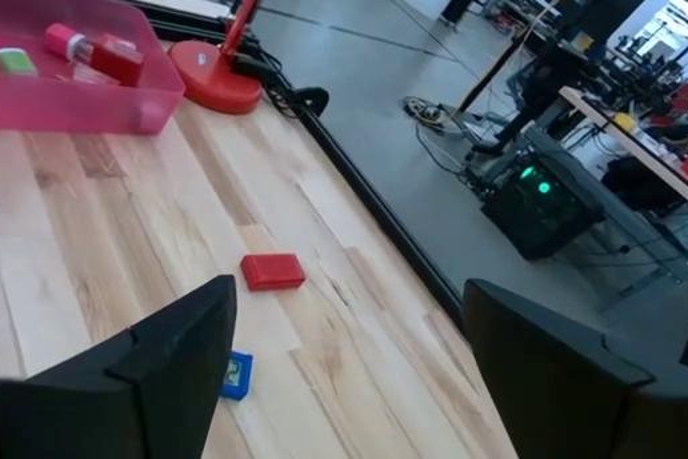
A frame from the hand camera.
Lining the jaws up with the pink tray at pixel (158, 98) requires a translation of 178 millimetres left and 17 millimetres up.
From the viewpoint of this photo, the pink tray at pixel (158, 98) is 471 millimetres away.
